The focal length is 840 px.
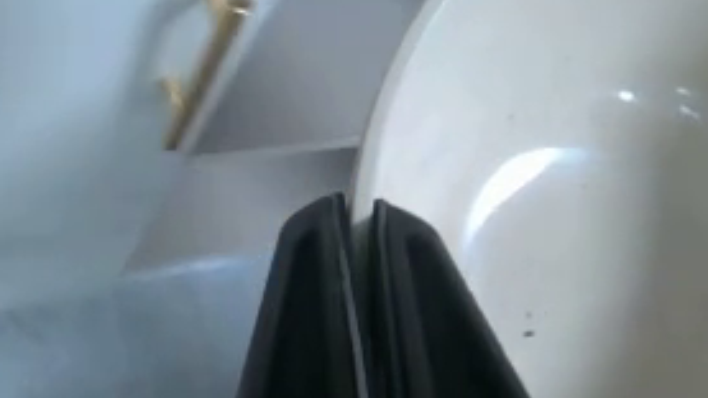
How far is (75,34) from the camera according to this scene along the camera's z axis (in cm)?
36.2

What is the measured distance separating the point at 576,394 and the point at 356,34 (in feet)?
1.509

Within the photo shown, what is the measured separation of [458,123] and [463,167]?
1.2 centimetres

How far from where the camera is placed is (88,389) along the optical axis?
35.53 inches

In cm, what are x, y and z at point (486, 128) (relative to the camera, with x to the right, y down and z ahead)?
(2.6, -1.4, 16.8)

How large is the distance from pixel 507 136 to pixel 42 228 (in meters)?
0.511

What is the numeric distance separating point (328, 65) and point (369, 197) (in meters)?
0.486

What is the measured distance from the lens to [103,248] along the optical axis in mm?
712

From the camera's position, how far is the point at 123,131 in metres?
0.483

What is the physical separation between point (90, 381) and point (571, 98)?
0.838 meters

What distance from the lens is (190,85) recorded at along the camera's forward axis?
0.435 metres

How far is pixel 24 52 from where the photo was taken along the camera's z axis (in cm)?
36.3

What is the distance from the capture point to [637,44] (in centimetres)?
17.2

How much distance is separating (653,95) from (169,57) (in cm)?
28.2

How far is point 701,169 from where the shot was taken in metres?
0.185

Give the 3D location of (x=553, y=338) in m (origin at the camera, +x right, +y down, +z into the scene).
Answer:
(0.043, 0.031, 0.182)

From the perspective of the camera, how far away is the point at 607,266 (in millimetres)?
185

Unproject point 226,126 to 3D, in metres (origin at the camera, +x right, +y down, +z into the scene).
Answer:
(-0.086, -0.048, 0.550)
